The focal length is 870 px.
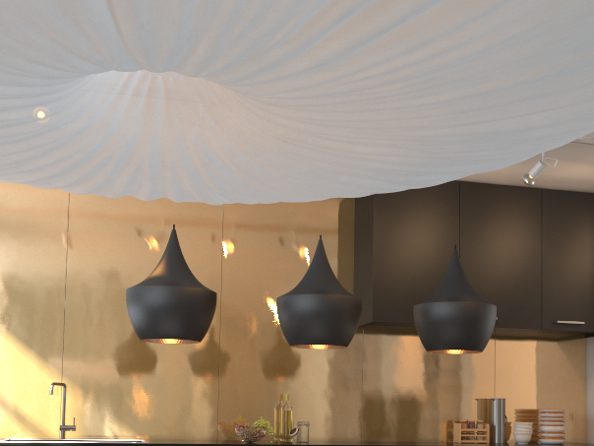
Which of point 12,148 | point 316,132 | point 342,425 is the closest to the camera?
point 316,132

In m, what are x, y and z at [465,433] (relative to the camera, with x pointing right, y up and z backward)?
(1.26, -1.56, -6.31)

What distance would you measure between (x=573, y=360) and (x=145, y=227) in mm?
3486

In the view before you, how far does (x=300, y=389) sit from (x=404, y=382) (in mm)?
809

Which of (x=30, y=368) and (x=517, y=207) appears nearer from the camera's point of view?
(x=30, y=368)

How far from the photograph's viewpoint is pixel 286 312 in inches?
158

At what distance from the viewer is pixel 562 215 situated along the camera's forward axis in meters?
6.48

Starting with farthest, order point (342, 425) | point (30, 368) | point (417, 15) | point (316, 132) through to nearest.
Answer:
point (342, 425) → point (30, 368) → point (316, 132) → point (417, 15)

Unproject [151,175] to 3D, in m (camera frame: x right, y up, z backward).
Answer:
(-0.21, 0.07, -1.32)

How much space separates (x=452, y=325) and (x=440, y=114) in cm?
319

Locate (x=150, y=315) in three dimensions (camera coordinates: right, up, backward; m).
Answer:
(-0.64, -0.40, -3.82)

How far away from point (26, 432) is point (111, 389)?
0.63 metres

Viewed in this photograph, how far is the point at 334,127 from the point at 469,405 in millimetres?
5771

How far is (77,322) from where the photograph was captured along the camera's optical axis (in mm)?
6021

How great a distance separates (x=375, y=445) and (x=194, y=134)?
4676mm

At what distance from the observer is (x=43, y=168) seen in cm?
130

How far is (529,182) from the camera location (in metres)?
5.35

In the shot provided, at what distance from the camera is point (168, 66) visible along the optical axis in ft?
3.05

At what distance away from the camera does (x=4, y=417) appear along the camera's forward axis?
19.0 ft

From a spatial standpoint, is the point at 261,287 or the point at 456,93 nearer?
the point at 456,93

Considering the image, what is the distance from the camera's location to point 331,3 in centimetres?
79

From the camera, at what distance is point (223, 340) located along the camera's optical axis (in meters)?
6.21
